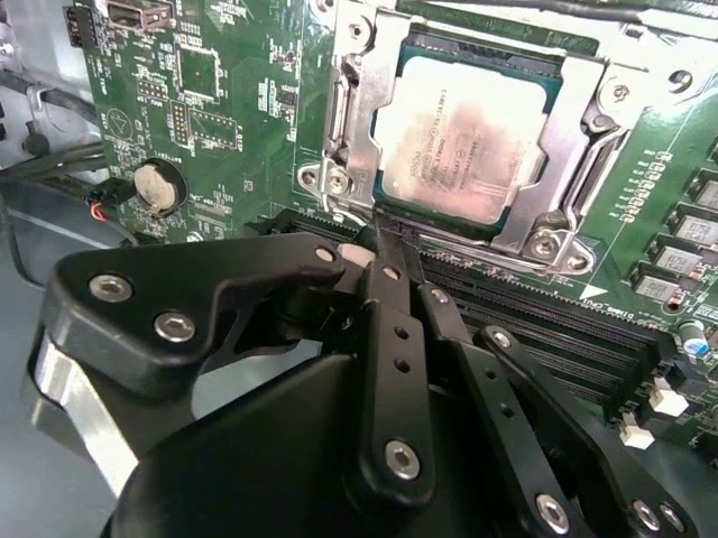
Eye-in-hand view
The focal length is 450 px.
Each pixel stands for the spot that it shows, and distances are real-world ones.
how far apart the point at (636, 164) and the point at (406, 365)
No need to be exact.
4 in
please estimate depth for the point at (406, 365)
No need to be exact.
3 in
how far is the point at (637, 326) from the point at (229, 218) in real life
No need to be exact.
6 in
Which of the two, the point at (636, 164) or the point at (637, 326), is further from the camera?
The point at (637, 326)
